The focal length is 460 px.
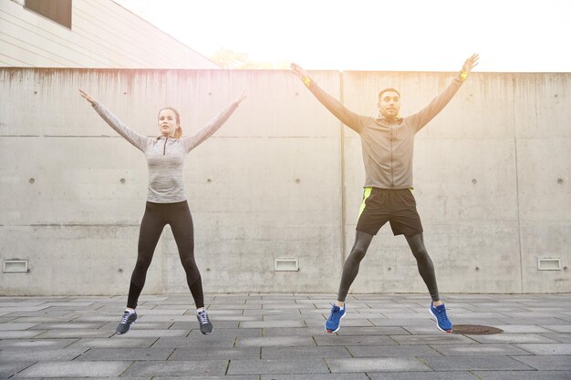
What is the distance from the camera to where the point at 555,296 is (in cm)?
657

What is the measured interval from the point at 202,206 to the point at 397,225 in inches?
142

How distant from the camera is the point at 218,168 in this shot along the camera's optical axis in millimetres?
6984

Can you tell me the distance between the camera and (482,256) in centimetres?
686

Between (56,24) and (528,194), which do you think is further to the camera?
(56,24)

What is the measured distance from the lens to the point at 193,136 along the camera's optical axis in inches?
172

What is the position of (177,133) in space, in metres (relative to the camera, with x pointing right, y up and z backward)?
(-1.05, 0.55, -4.46)

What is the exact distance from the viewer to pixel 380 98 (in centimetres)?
430

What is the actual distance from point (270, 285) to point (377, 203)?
3.20 meters

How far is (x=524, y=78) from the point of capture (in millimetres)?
7172

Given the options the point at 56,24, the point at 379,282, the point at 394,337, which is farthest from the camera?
the point at 56,24

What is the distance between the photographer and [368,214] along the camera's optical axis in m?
4.07

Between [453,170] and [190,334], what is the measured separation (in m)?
4.83

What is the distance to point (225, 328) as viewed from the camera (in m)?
4.23

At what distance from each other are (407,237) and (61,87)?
5743 millimetres

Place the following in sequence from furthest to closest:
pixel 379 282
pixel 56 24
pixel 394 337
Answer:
1. pixel 56 24
2. pixel 379 282
3. pixel 394 337

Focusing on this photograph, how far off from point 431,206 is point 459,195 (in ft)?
1.49

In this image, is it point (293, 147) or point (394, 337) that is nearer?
point (394, 337)

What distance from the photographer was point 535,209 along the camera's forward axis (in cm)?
695

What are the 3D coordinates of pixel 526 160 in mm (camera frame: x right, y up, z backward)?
(3703, 448, -7035)

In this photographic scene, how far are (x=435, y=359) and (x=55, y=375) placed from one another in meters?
2.39

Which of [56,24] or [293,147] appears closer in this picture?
[293,147]

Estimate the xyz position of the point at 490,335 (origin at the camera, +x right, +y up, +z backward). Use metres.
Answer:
(1.71, -1.22, -3.82)
